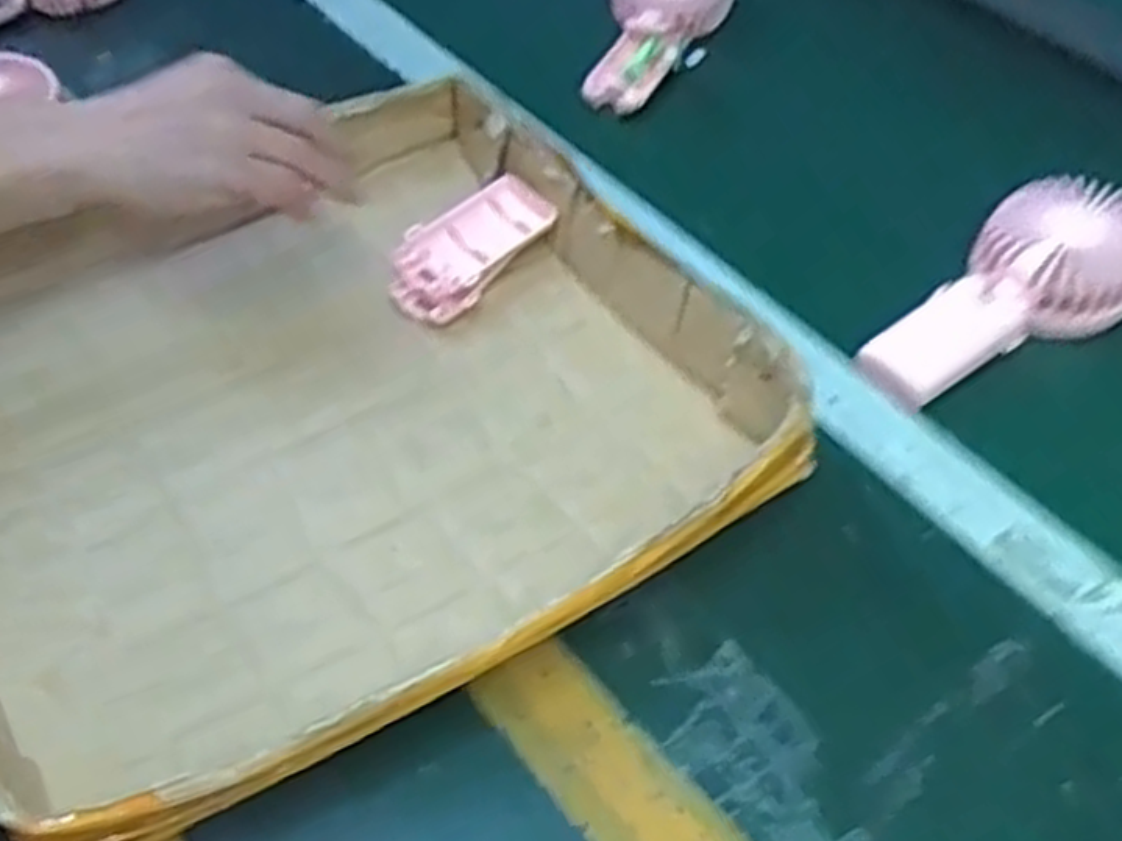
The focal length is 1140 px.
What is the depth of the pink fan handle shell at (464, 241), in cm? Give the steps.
Endpoints: (526, 183), (400, 309)
Actual size ~ 10.4 cm
Size in pixels = sqrt((526 - 400)**2 + (309 - 183)**2) = 178 px
Depth = focal length * actual size / size in pixels = 1140 * 10.4 / 178 = 66.6 cm
